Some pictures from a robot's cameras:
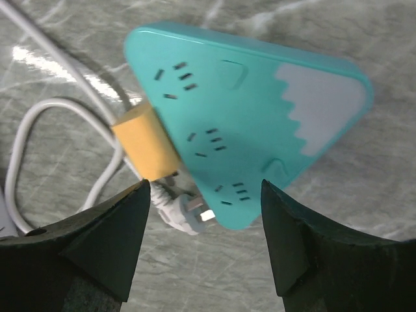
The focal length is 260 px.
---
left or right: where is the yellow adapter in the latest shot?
left
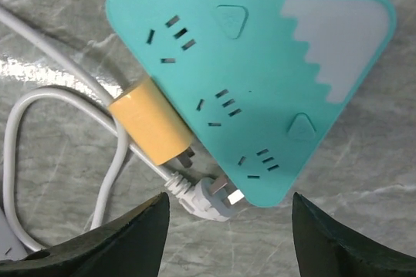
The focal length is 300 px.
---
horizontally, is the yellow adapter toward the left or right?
left
